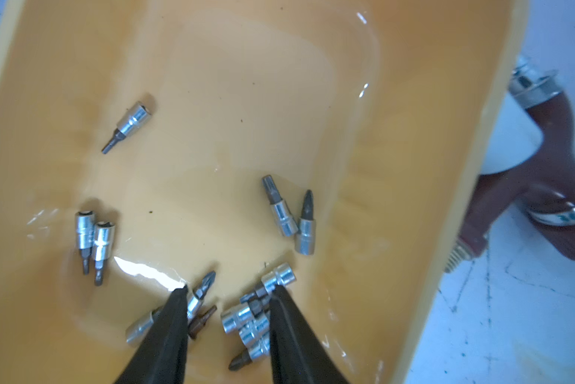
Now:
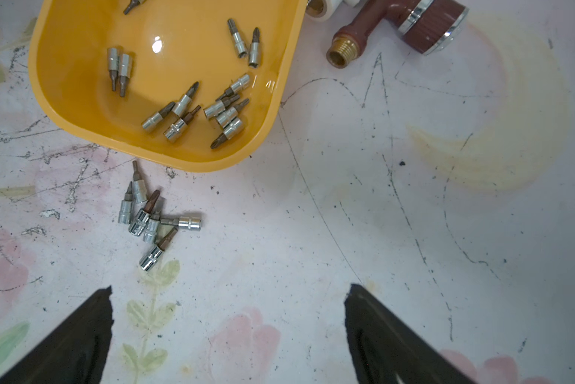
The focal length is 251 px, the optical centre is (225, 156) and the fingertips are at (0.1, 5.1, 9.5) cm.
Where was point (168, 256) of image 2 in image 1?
out of view
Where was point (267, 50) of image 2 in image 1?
[323, 233]
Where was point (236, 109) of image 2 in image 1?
[268, 319]
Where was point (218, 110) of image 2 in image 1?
[242, 321]
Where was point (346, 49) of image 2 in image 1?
[453, 255]
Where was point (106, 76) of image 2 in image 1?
[74, 252]
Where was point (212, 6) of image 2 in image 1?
[242, 145]
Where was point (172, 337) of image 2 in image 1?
out of view
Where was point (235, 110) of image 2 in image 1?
[267, 322]
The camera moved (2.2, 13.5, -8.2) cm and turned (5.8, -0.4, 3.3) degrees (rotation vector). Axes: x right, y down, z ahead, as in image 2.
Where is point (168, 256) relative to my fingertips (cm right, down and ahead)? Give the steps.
Same point in image 1: out of view, so can't triangulate
Depth ≈ 21.5 cm
Right of the camera ≈ -4.9 cm
Down from the camera ≈ 8.0 cm
Offset = (right, down, depth) - fingertips = (-4.9, 8.0, 21.5) - (0.1, 5.1, 9.5) = (-5.0, 2.9, 12.0) cm
Between the fingers? no
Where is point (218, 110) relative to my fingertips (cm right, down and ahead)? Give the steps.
Same point in image 1: (242, 321)
Lens distortion: small
With the camera's turn undone = (242, 321) rotated by (-5.8, 0.4, -3.3) degrees = (256, 359)
Parallax in y = 359 - 110 = 249 px
Pixels from centre = 359 - 156 = 203 px
Depth = (focal length × move down - pixels from centre × move ahead) / parallax = (251 × 13.5 - 203 × (-8.2)) / 249 = (3388.5 - (-1664.6)) / 249 = 5053.1 / 249 = 20.3 cm
Right of the camera ≈ -0.6 cm
Down from the camera ≈ -3.5 cm
Offset = (right, down, depth) - fingertips = (-0.6, -3.5, 20.3) - (0.1, 5.1, 9.5) = (-0.7, -8.6, 10.8) cm
Between the fingers? no
